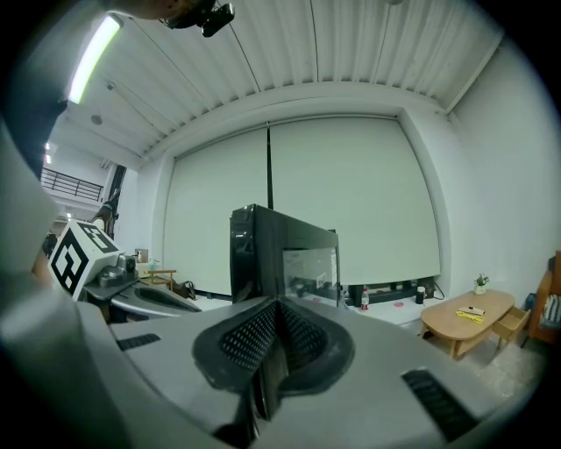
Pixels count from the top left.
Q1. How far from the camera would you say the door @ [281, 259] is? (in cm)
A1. Its depth is about 13 centimeters.

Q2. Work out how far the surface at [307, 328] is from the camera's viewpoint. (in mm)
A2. Around 74 millimeters.

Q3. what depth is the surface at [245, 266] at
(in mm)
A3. The camera is 113 millimeters from the surface at [245, 266].

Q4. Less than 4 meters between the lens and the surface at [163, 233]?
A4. Yes

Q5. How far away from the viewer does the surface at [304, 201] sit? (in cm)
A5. It's about 127 centimeters away.

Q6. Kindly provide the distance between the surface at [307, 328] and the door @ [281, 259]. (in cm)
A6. ~7 centimeters

